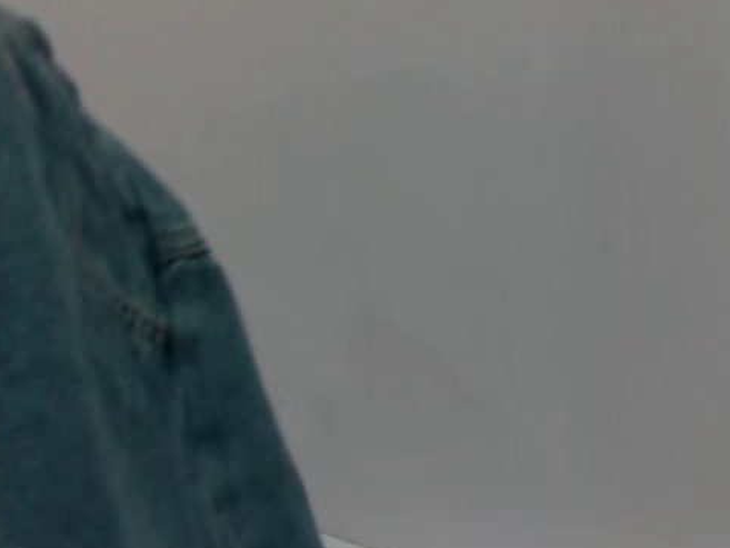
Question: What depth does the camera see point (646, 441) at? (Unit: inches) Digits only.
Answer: 14.5

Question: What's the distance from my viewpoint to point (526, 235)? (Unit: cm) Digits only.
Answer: 38.4

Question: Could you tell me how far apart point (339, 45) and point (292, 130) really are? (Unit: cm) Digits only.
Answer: 5.2

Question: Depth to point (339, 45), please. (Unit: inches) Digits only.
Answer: 16.8

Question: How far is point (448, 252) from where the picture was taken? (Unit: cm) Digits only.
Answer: 41.2

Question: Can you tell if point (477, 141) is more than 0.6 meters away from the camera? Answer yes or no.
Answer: no

